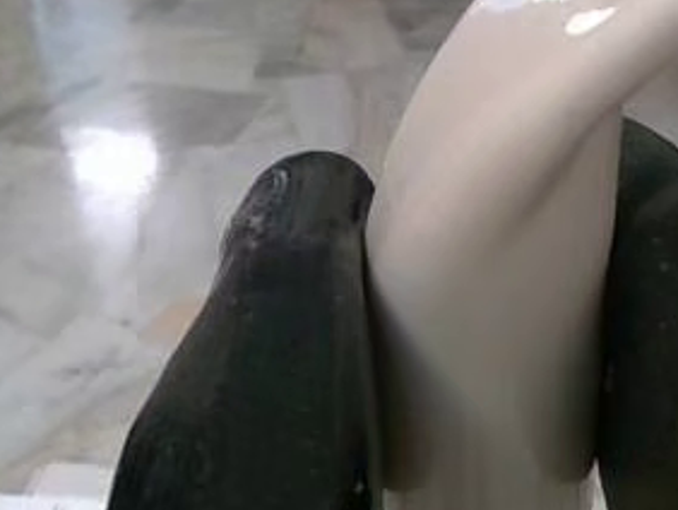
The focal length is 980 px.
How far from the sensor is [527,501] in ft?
0.276

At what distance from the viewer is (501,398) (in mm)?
75

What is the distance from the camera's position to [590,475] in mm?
90

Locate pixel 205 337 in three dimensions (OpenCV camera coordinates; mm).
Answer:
(-9, 6, 67)

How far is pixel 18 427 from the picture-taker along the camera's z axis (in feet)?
3.933

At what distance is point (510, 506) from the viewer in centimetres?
8.4

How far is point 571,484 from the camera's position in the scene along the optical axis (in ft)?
0.285

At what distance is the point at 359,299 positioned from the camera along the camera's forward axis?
0.234ft

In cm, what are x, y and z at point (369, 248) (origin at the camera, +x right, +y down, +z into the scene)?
(0.2, -0.1, 7.4)

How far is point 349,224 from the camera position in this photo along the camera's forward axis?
0.078 meters

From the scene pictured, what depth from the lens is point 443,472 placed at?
0.082m
